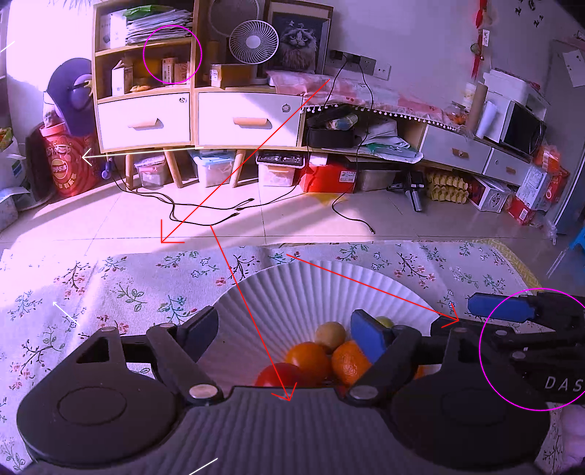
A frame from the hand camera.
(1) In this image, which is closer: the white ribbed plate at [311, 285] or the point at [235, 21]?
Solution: The white ribbed plate at [311, 285] is nearer the lens.
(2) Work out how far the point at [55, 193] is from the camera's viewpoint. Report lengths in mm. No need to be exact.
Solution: About 890 millimeters from the camera.
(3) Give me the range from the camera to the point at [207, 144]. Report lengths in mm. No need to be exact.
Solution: I'd say 885 millimeters.
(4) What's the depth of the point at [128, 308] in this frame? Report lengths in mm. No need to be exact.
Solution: It's 216 millimeters away.
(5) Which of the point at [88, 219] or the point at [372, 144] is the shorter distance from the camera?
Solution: The point at [88, 219] is the nearer one.
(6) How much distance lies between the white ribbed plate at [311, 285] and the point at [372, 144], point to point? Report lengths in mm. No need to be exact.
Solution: About 913 millimeters.
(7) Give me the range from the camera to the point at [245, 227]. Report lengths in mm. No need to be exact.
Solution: Somewhere near 865 millimeters.
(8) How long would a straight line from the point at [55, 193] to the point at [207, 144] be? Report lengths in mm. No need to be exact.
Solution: Roughly 777 millimeters.
